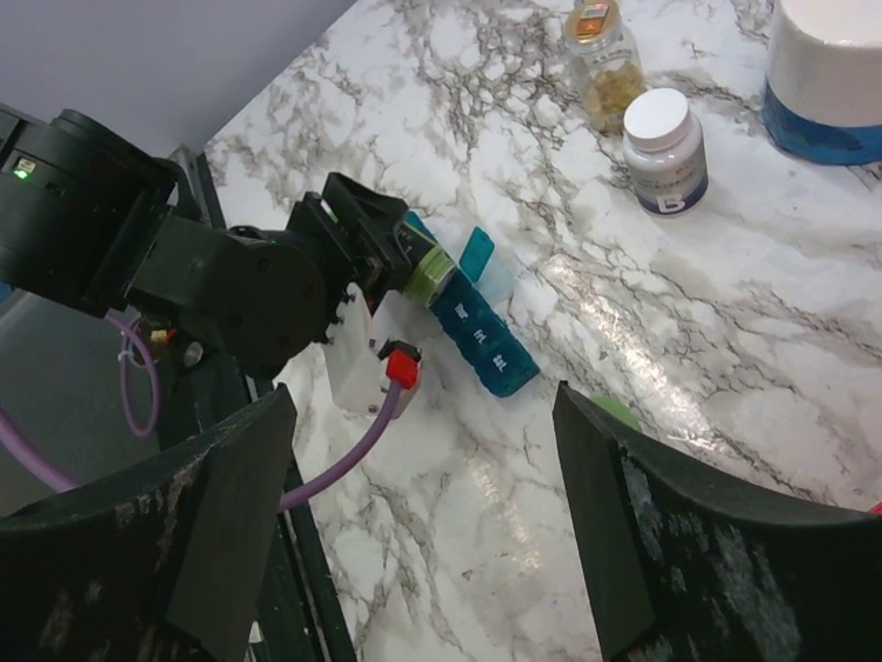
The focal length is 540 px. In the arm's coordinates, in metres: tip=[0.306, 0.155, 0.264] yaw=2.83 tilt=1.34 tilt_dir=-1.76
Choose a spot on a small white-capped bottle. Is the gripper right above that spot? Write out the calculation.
Small white-capped bottle: pixel (663, 144)
Spot straight below the gripper: (607, 508)
Error right in the picture: about 0.079 m
Error up in the picture: about 0.204 m
Picture right, in the arm's axes = (cos(yaw), sin(yaw)) = (cos(2.83), sin(2.83)) = (-0.952, 0.307)
Picture up, in the arm's axes = (-sin(yaw), cos(yaw)) = (-0.307, -0.952)
Move = error right * picture right + error up * picture up = 0.079 * (-0.952, 0.307) + 0.204 * (-0.307, -0.952) = (-0.138, -0.170) m
New position = tip + move = (0.306, 0.155) + (-0.138, -0.170) = (0.168, -0.015) m
Distance to move = sqrt((-0.138)^2 + (-0.170)^2) = 0.219 m
Lined up (within 0.02 m)? 0.219 >= 0.02, so no
